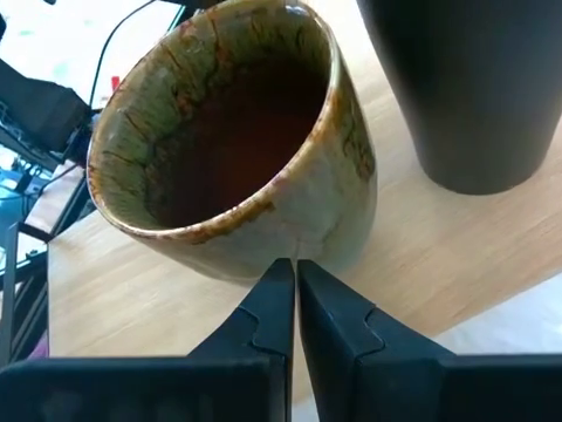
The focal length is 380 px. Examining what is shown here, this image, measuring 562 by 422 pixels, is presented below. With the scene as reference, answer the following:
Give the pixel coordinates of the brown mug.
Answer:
(297, 239)

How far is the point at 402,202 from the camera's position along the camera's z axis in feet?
0.665

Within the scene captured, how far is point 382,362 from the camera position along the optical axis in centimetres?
5.7

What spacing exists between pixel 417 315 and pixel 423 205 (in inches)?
2.20

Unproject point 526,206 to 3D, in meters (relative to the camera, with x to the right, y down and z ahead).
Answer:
(0.113, -0.002, 0.178)

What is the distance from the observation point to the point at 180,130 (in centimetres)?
18.5

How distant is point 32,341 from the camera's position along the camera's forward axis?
0.475 m

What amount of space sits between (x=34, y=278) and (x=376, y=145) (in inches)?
20.06

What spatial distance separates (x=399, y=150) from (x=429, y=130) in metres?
0.054

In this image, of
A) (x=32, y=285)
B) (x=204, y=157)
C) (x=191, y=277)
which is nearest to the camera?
(x=204, y=157)

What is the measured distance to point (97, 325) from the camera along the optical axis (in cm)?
25.6

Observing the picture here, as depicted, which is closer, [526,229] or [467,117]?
[467,117]

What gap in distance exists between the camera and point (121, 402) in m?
0.034

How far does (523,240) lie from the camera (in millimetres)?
172

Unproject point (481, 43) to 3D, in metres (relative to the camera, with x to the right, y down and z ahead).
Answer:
(0.056, -0.046, 0.107)

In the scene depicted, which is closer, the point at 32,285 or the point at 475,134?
the point at 475,134

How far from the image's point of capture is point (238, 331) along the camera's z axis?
0.064 meters

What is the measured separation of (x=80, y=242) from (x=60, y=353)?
8.7 centimetres
